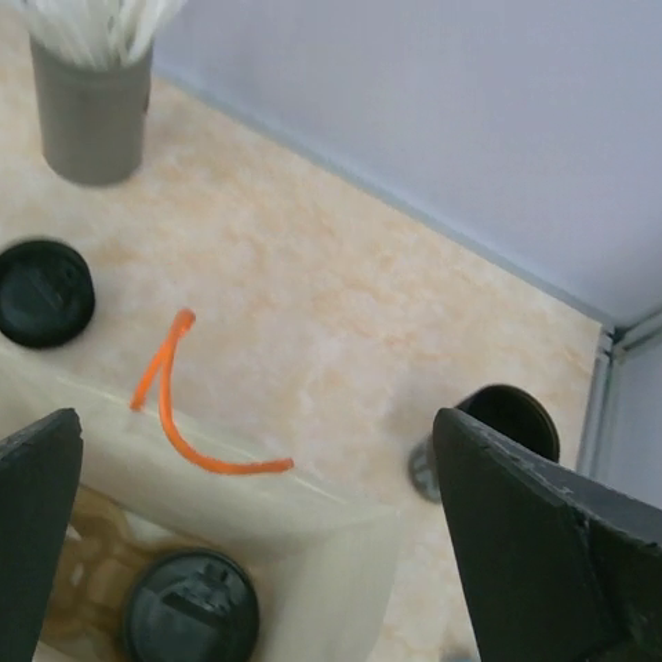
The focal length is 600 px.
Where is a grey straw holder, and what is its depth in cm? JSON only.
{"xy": [91, 102], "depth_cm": 54.1}
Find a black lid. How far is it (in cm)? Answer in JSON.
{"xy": [189, 614], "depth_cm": 37.9}
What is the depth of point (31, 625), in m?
0.114
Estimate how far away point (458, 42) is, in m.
0.589
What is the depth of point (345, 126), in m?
0.720
